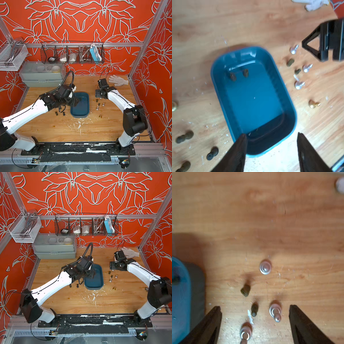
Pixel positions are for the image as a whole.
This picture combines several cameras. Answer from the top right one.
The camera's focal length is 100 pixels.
Compute the lateral displacement of the box at 253,101 from the center of the fingertips. Tell me briefly.
Roughly 2.0 inches to the left.
How much further along its pointing direction must the tool tip go to reach the level of the box at 253,101? Tell me briefly.
The box at 253,101: 7.0 inches.
